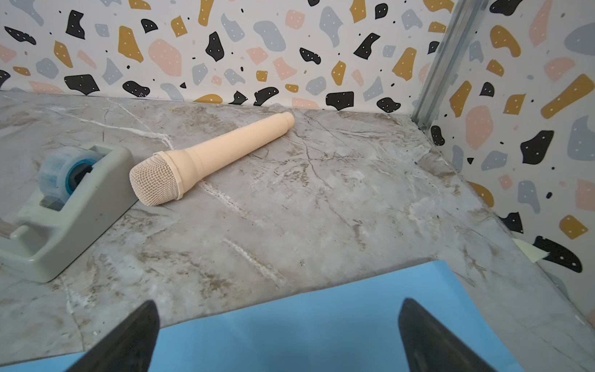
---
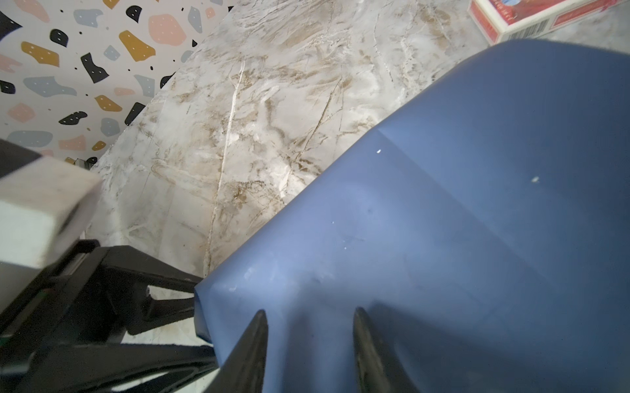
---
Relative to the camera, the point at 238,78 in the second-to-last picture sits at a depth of 446 mm.
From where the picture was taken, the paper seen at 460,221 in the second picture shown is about 90 mm away.
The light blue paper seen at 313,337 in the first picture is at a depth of 182 mm.
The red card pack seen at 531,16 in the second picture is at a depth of 168 mm.
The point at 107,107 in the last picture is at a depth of 451 mm.
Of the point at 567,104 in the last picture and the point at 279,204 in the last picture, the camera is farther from the point at 279,204 in the last picture.
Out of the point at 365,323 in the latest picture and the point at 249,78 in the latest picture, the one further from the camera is the point at 249,78 in the latest picture.
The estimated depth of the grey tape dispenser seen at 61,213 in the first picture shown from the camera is 185 mm.
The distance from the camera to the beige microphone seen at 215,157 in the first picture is 269 mm.
